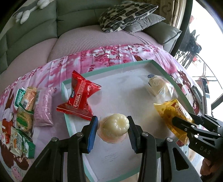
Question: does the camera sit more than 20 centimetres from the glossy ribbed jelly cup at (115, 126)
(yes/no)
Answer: no

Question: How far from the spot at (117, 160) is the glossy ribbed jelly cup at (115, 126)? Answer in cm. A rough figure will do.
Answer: Best guess: 10 centimetres.

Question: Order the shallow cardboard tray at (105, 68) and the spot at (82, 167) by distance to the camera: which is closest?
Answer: Looks like the spot at (82, 167).

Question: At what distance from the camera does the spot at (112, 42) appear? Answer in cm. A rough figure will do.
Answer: Somewhere near 37 centimetres.

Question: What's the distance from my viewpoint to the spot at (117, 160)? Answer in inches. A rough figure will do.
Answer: Roughly 5 inches from the viewpoint.

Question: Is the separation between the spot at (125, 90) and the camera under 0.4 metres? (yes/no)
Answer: yes

